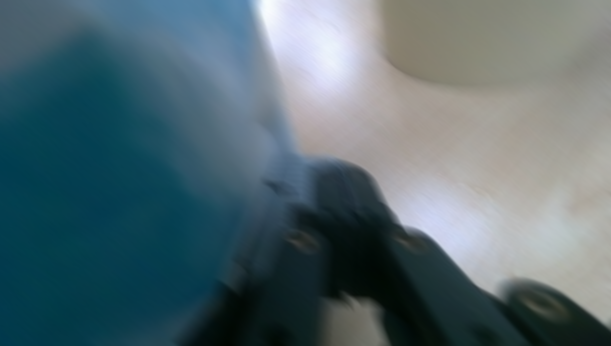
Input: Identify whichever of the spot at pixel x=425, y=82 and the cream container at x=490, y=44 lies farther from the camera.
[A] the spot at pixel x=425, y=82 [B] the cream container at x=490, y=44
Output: A
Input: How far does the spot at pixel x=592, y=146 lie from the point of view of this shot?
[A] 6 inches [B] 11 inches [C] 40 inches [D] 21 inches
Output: A
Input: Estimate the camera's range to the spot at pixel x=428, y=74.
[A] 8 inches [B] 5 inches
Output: A
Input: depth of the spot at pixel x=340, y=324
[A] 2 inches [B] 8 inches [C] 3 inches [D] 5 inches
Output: D
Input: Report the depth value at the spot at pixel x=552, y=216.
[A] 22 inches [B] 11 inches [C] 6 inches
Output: C
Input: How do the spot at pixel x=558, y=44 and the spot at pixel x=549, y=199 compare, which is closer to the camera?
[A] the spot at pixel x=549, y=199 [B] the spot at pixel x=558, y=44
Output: A
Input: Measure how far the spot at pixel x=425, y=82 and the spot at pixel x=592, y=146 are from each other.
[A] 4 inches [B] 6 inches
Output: A
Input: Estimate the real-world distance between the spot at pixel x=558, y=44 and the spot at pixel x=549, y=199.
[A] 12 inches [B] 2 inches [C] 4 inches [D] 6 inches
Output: C
